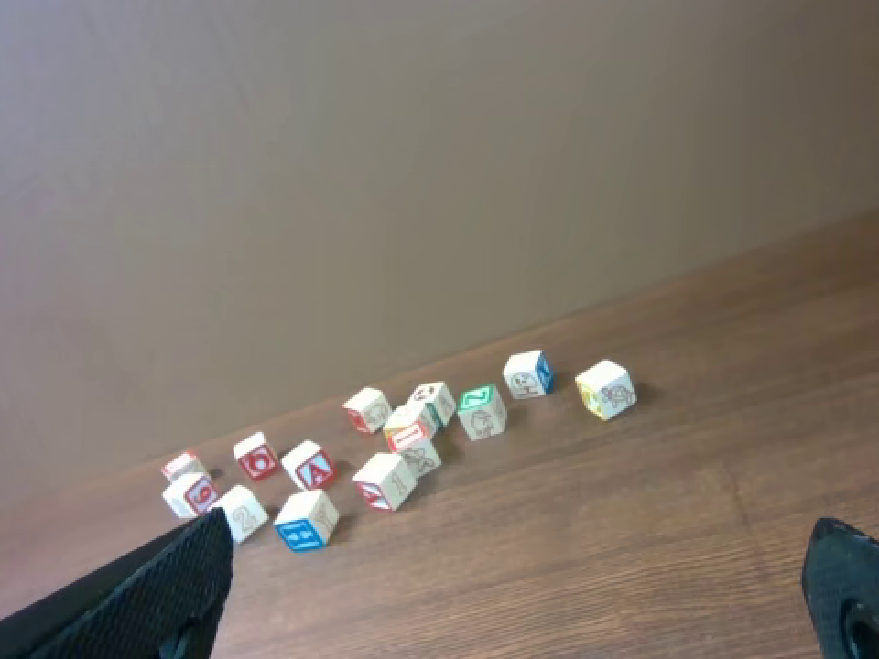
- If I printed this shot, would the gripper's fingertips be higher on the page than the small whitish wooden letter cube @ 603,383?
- No.
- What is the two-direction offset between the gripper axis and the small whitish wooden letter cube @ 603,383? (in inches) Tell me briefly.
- It's 2.4 inches to the right and 5.9 inches down.
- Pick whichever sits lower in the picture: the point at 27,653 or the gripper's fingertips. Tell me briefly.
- The point at 27,653 is lower in the picture.
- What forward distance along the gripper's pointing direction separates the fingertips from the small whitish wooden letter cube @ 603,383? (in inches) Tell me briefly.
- Approximately 12.4 inches.
